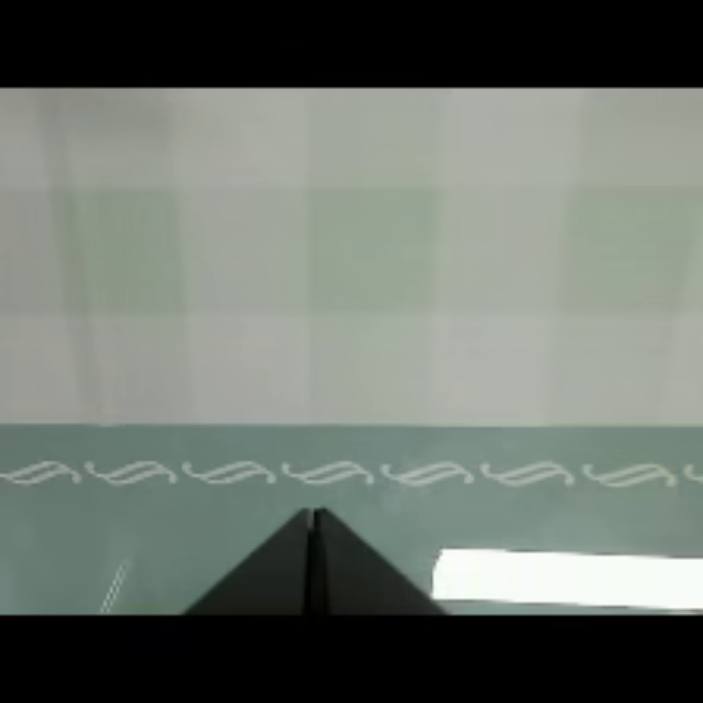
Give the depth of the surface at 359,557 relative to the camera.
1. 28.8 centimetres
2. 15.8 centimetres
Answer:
2
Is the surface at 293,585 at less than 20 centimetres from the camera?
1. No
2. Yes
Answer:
2
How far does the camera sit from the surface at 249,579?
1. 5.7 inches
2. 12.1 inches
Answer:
1
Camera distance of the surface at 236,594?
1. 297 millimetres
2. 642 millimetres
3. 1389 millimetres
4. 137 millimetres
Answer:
4
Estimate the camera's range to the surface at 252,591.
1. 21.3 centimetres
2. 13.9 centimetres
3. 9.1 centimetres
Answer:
2
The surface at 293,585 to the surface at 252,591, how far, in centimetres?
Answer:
0.9 centimetres
